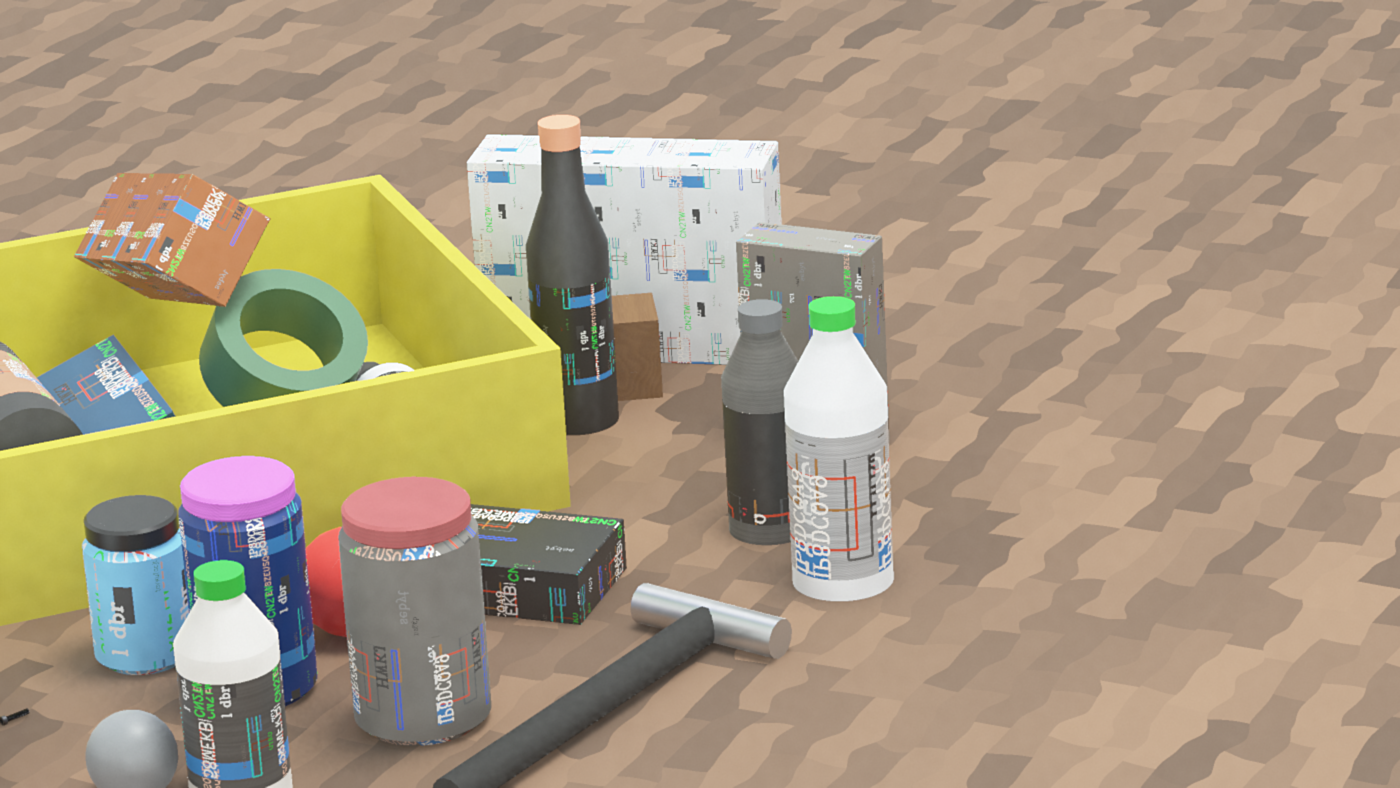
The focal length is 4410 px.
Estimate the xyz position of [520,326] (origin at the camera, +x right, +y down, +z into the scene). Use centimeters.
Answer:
(-12.6, -4.7, 308.6)

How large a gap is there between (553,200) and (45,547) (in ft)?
1.504

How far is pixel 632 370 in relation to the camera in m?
3.254

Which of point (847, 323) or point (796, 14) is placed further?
point (796, 14)

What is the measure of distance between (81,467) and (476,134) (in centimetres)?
95.4

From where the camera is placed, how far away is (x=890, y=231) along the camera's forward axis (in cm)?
355.9

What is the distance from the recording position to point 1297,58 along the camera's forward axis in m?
3.905

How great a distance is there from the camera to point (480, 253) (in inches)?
130.78

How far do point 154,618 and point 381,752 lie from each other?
200 millimetres

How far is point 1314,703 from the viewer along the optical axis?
2.758 meters

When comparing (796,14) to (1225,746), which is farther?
(796,14)

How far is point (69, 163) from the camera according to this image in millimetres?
3811

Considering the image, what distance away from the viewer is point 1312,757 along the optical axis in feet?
8.833

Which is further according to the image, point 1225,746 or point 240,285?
point 240,285

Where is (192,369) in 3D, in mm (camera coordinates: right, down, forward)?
(-386, -19, 3354)

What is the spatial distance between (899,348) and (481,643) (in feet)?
2.170

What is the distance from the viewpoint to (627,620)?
2.918m
